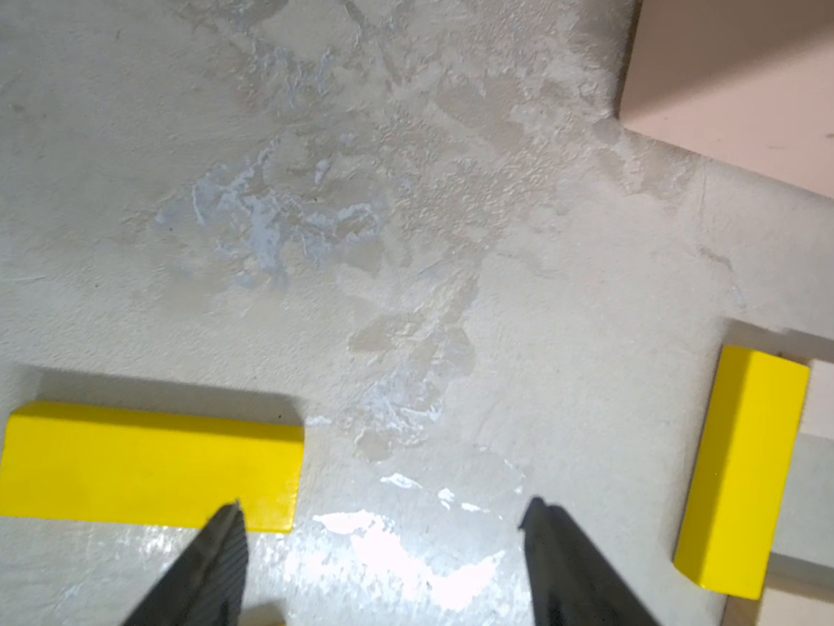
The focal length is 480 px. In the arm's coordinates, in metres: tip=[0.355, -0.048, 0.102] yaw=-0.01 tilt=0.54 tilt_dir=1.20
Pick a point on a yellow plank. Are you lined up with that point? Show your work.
Yellow plank: pixel (91, 462)
Where the gripper would land: (356, 412)
Gap right in the picture ≈ -0.085 m
Gap up in the picture ≈ -0.007 m
Picture right, in the arm's axes = (cos(yaw), sin(yaw)) = (cos(-0.01), sin(-0.01)) = (1.000, -0.010)
Picture up, in the arm's axes = (-sin(yaw), cos(yaw)) = (0.010, 1.000)
Move = gap right × picture right + gap up × picture up = -0.085 × (1.000, -0.010) + (-0.007) × (0.010, 1.000) = (-0.085, -0.006) m
Goal = tip + move = (0.355, -0.048) + (-0.085, -0.006) = (0.270, -0.054) m
Length of the move = √((-0.085)² + (-0.006)²) = 0.085 m
Lined up (within 0.02 m)? 0.085 ≥ 0.02, so no
